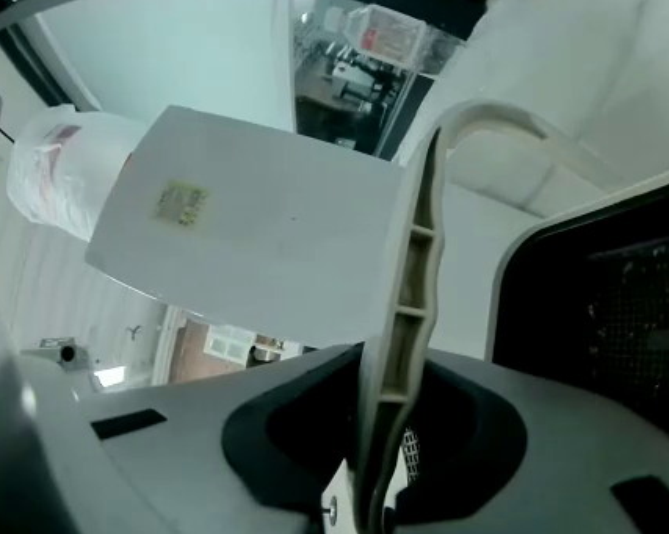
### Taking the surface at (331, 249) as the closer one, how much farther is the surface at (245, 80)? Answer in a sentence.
I'd say 34.3 cm.

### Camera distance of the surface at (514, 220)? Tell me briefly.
32.2 cm from the camera.

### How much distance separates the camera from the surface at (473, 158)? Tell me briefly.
Somewhere near 27.9 cm.

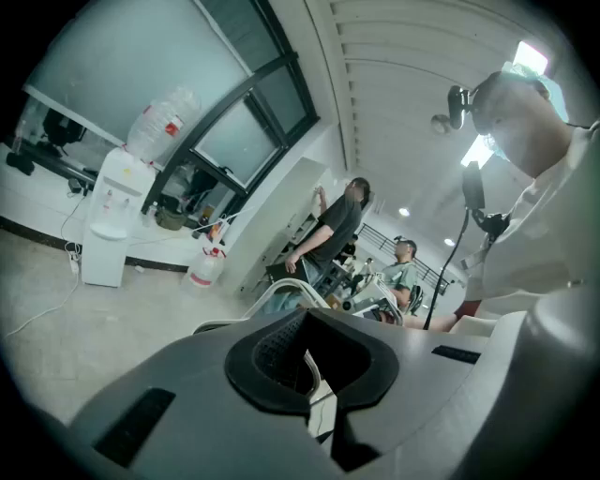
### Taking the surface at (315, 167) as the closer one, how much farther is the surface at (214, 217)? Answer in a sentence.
I'd say 25.9 cm.

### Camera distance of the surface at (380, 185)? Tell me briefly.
268.7 cm from the camera.

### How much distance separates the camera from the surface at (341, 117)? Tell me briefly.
Somewhere near 156.4 cm.

